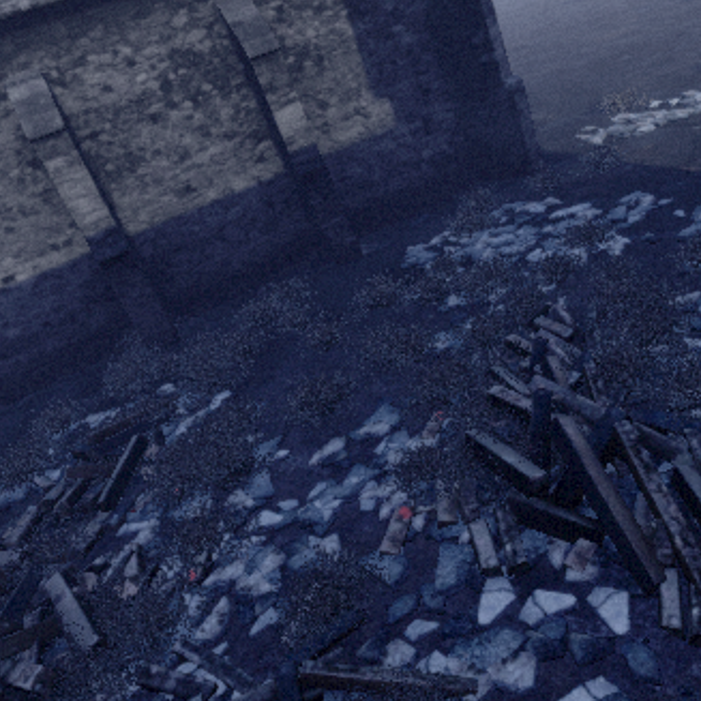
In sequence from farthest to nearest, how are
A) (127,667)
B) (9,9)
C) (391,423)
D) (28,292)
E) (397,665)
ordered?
(28,292), (9,9), (391,423), (127,667), (397,665)

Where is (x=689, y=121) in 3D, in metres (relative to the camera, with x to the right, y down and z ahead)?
(8.24, -5.57, 15.14)

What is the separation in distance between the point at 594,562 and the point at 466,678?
1472mm

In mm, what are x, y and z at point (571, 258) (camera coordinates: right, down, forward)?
(3699, -1550, 10918)

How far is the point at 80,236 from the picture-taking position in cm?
1506

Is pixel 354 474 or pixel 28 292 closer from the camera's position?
pixel 354 474

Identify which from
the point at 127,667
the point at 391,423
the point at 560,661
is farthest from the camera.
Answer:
the point at 391,423

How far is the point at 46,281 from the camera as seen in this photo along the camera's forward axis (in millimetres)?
15207

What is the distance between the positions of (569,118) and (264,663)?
1726cm

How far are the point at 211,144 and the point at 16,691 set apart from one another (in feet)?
34.8

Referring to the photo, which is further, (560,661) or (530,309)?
(530,309)

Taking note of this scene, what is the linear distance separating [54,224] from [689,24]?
24.4m

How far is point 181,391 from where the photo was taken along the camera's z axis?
12953mm

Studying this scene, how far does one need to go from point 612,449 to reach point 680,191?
24.6ft

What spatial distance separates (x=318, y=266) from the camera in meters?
16.1

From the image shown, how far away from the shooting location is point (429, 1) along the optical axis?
1490 centimetres

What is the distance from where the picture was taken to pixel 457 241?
45.0ft

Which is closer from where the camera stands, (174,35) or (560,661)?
(560,661)

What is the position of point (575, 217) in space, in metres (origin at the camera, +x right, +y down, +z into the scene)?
(4.42, -2.61, 12.70)

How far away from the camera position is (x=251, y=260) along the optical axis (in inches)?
638

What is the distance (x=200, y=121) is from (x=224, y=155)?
2.82 ft

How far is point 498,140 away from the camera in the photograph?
1599 centimetres

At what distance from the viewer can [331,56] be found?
15014mm
